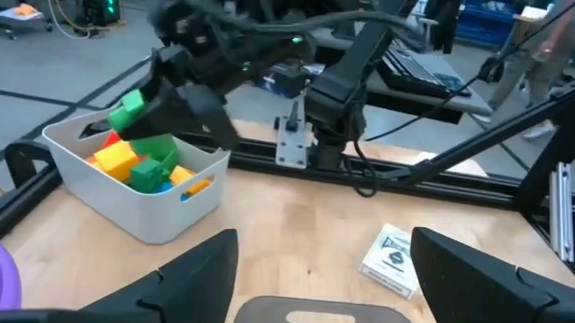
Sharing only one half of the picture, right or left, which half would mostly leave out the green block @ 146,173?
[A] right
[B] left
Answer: A
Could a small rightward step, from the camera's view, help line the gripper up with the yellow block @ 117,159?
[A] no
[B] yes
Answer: A
